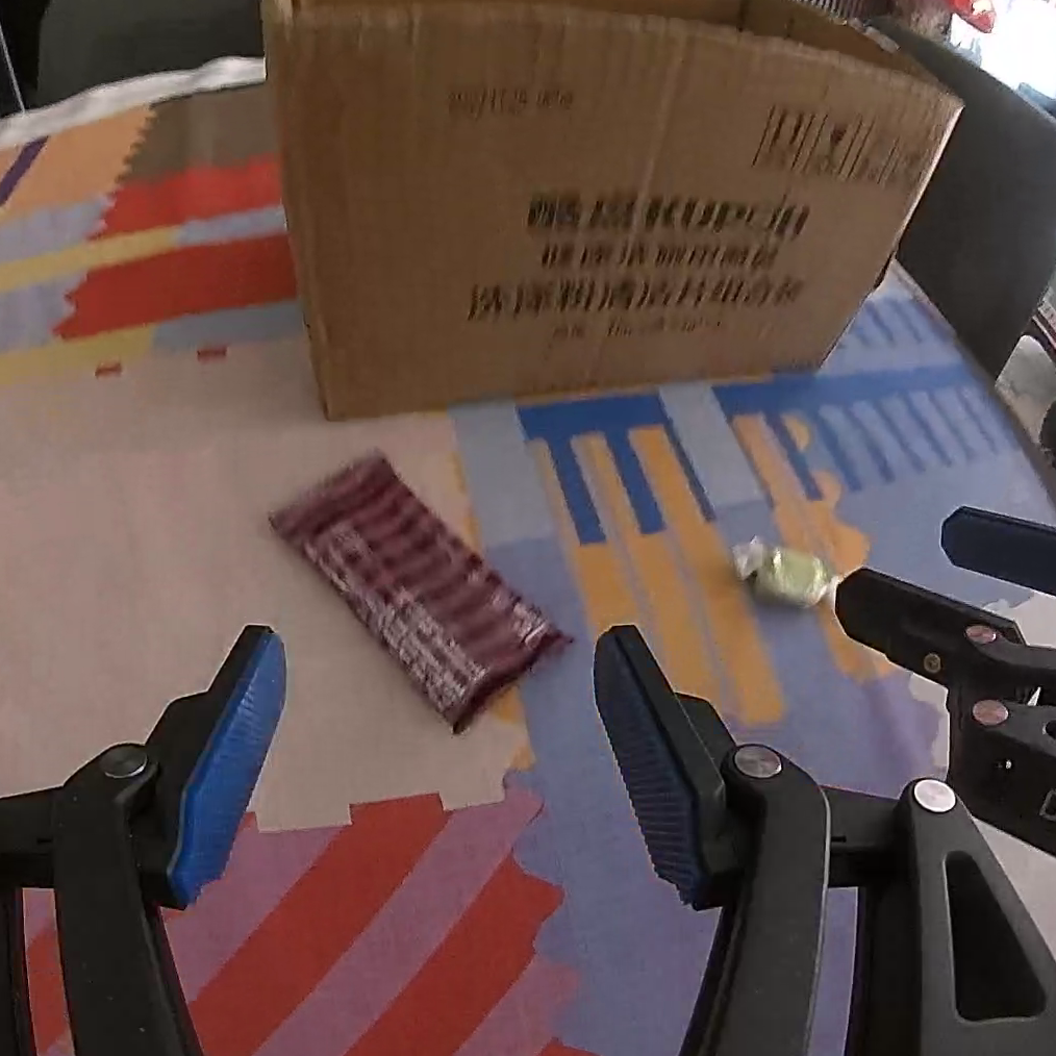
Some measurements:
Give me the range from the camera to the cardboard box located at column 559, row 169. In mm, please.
161mm
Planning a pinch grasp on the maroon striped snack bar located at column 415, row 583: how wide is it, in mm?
40mm
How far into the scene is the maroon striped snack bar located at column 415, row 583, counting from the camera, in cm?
19.6cm
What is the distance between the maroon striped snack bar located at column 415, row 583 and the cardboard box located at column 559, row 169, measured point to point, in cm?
13.0cm
